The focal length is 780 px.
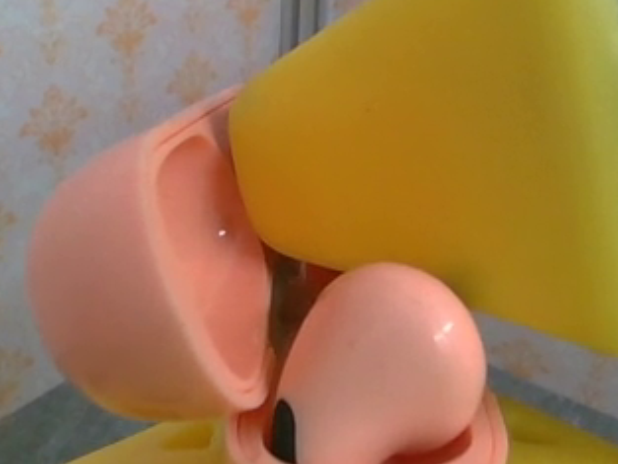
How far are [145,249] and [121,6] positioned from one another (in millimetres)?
565

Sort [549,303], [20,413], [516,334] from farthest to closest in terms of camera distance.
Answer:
[516,334] → [20,413] → [549,303]

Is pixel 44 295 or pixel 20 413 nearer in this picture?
pixel 44 295

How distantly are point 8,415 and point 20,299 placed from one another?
0.095m

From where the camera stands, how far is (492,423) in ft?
0.217

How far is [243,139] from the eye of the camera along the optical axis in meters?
0.072

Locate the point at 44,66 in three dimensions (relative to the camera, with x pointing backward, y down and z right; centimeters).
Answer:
(-54.8, -11.8, -18.7)

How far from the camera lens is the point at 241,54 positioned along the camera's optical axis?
2.354 feet

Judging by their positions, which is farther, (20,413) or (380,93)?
(20,413)

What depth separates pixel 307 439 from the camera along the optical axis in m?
0.063

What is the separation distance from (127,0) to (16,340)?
0.893ft

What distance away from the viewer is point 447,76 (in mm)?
55

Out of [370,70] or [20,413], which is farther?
[20,413]

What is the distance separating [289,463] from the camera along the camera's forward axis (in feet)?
0.206

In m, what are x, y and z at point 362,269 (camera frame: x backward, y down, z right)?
(-0.064, 0.003, 0.004)

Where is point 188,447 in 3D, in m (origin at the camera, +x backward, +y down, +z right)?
(-0.084, 0.022, -0.012)

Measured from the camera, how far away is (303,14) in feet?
2.391

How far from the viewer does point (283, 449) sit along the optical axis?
6.4 cm

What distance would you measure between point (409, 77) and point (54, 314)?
0.119 ft

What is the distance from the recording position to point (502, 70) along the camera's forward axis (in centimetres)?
5.2

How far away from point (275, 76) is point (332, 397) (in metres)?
0.027

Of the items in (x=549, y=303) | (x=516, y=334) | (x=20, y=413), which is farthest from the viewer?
(x=516, y=334)
